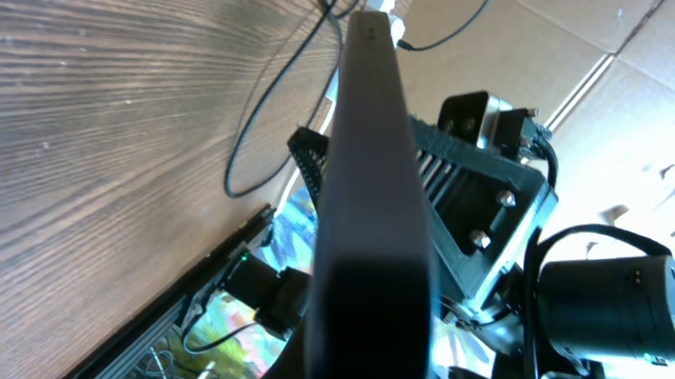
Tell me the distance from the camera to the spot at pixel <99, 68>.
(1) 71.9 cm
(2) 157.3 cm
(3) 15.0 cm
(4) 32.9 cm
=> 3
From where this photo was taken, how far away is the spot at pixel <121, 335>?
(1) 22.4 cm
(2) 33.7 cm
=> 2
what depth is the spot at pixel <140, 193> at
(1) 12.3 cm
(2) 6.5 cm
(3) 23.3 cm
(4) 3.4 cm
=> 3
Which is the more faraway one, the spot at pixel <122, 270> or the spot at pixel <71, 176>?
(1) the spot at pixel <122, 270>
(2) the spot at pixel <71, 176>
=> 1
